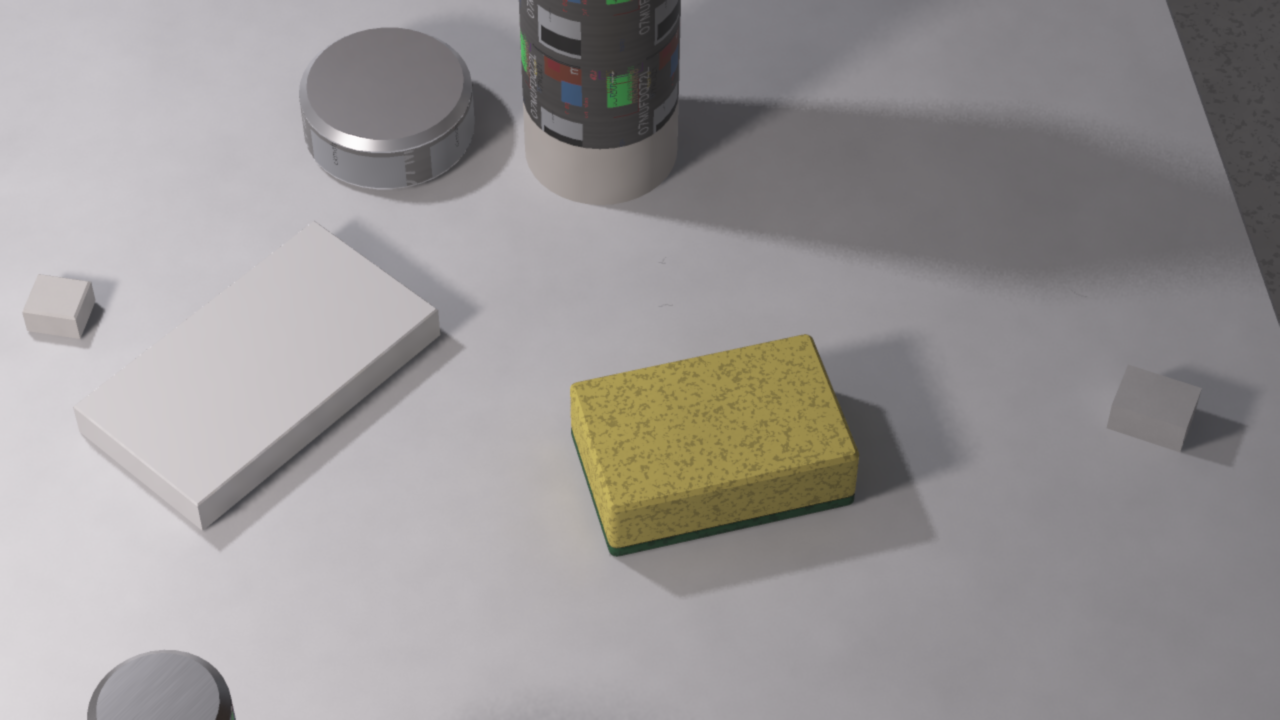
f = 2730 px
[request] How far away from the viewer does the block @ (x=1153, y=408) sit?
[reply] 124 centimetres.
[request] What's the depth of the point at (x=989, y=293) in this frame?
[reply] About 130 centimetres.
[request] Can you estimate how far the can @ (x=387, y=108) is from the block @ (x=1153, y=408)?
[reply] About 39 centimetres apart.
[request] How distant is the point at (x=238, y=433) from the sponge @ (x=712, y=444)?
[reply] Roughly 21 centimetres in a straight line.
